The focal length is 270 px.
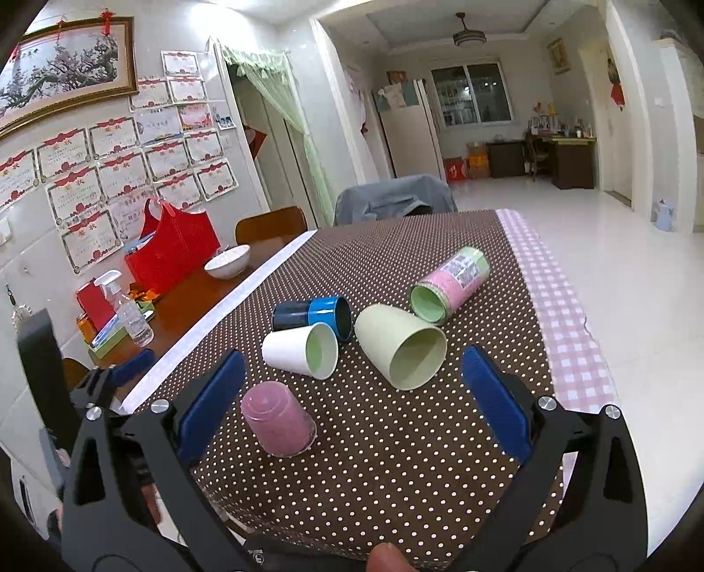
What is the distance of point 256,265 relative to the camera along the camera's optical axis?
0.820m

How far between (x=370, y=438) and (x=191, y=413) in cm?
22.3

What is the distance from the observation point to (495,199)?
3.038 m

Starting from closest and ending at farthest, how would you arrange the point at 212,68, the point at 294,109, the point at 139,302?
1. the point at 139,302
2. the point at 212,68
3. the point at 294,109

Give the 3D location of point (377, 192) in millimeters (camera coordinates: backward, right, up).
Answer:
(-1104, 104, 347)

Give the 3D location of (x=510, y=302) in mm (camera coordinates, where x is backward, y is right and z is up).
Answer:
(-358, 236, -41)

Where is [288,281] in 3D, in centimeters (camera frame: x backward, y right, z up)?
(-64.0, -15.3, -1.5)

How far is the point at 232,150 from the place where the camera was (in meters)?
1.497

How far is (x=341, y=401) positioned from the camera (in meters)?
0.295

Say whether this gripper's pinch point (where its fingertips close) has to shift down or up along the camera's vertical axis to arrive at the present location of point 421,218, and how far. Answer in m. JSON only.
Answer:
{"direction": "up", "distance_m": 0.206}

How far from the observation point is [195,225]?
3.348 feet

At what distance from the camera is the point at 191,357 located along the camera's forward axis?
0.447 m

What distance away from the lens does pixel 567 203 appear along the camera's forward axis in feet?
7.815

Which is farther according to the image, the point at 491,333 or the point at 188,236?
the point at 188,236

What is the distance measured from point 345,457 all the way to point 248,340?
300mm

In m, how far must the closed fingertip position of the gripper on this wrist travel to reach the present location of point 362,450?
0.170

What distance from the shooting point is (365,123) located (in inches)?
111.71

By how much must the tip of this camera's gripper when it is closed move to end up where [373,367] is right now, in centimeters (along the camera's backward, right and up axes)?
(-20.4, 2.5, -8.0)

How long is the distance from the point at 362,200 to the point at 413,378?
942 mm

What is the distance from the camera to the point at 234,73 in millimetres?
1580

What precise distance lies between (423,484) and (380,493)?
38 millimetres

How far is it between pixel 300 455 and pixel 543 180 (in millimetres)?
4728

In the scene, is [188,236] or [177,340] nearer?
[177,340]

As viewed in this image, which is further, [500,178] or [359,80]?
[500,178]

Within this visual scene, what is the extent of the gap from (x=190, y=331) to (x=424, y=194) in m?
0.937

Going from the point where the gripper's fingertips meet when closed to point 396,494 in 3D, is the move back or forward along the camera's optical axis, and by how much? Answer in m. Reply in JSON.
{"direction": "forward", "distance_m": 0.048}

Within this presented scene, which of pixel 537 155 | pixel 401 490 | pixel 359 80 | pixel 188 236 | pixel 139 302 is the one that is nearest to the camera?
pixel 401 490
